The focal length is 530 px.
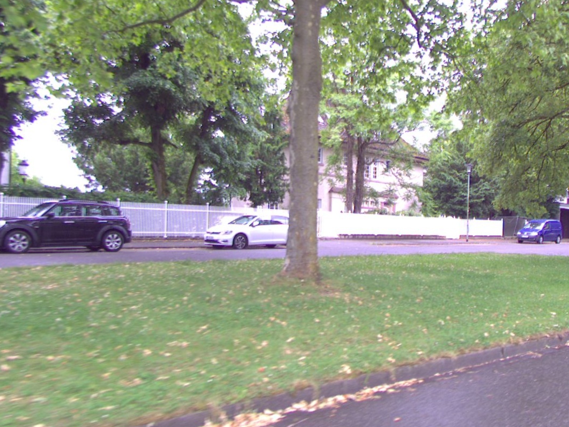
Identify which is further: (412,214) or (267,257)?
(412,214)

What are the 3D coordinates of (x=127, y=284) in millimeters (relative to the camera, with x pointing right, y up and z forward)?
(-2515, -1116, 8958)

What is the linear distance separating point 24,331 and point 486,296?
7348 millimetres

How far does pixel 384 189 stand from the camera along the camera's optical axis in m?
36.1

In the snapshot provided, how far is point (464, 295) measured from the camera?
9.45 m

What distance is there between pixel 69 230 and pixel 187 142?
37.3 feet

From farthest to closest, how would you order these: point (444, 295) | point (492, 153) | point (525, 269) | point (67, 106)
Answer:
1. point (67, 106)
2. point (492, 153)
3. point (525, 269)
4. point (444, 295)

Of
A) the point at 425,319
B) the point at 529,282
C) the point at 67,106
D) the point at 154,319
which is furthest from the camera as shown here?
the point at 67,106

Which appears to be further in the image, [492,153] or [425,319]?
[492,153]

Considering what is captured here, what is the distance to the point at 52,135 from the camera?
1049 inches

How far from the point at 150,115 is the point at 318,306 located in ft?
61.2

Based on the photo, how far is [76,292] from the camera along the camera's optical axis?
27.2 feet

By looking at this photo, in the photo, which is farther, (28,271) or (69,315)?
(28,271)

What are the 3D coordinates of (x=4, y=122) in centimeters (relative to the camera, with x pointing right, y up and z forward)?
(-1088, 340, 2234)

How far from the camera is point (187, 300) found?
7.92 metres

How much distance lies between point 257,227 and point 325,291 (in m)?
12.6

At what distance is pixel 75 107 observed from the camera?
2572cm

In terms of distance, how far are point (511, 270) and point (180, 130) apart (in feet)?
61.4

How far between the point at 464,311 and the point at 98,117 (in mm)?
23177

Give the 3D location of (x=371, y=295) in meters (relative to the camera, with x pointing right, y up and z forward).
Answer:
(1.48, -1.33, 8.88)

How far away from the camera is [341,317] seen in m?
7.41

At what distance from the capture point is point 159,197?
26563mm

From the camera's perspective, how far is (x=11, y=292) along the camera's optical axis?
26.3 feet
